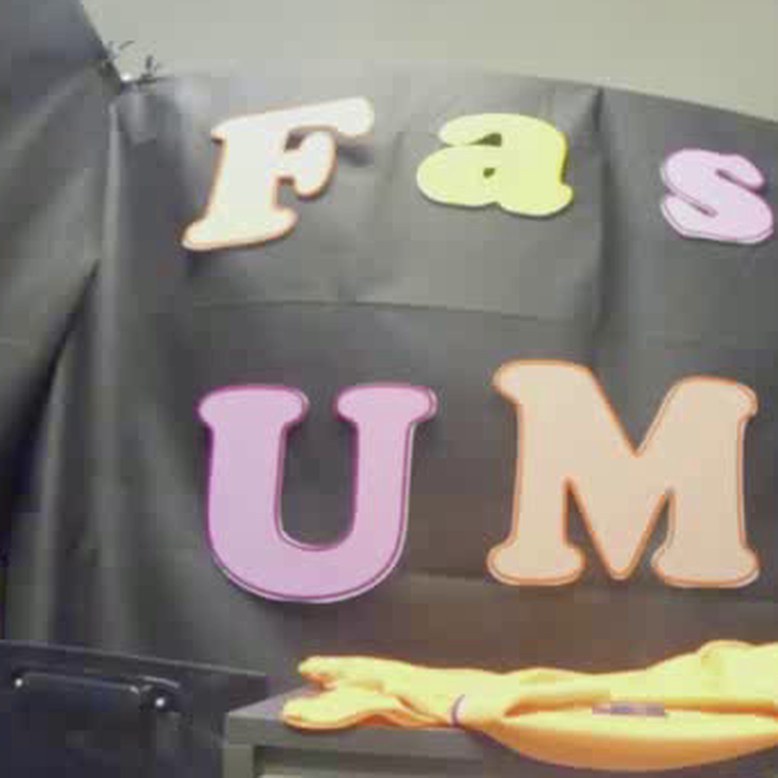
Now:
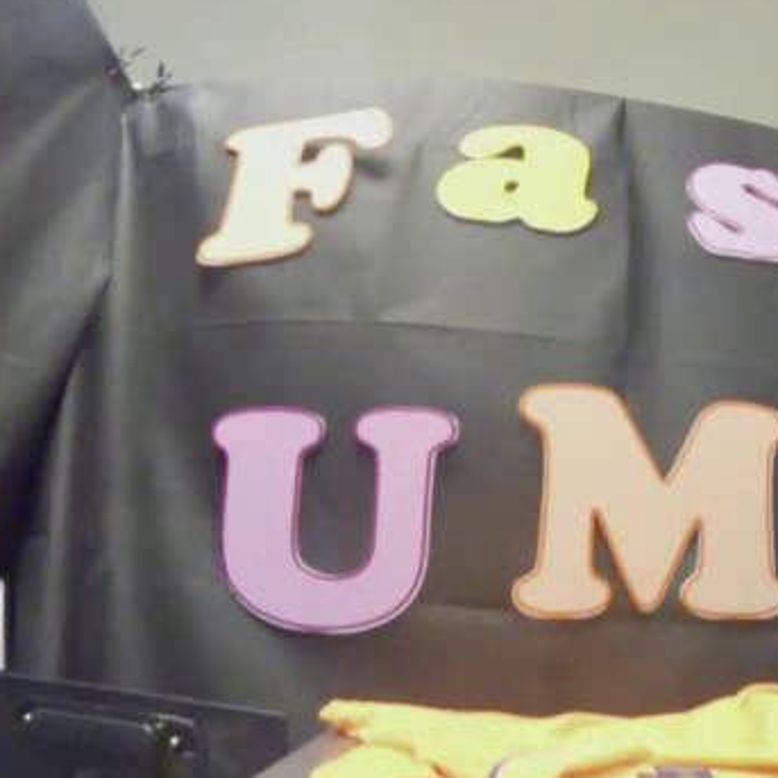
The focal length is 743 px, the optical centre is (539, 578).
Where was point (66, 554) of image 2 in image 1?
[56, 529]
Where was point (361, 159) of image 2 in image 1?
[344, 147]
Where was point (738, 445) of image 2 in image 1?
[709, 419]
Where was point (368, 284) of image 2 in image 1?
[350, 266]
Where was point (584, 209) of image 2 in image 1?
[559, 193]
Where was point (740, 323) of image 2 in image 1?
[712, 302]
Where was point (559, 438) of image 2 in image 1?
[533, 412]
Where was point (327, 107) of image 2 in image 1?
[312, 97]
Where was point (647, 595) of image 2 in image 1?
[620, 563]
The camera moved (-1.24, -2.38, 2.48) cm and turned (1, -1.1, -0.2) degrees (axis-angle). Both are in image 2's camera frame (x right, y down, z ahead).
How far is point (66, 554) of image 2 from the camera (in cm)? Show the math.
Same point in image 1: (56, 529)
Lens distortion: too large to triangulate
Estimated depth ≈ 74.4 cm
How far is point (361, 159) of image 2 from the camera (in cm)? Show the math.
Same point in image 1: (344, 147)
Lens distortion: too large to triangulate
Estimated depth ≈ 87.6 cm
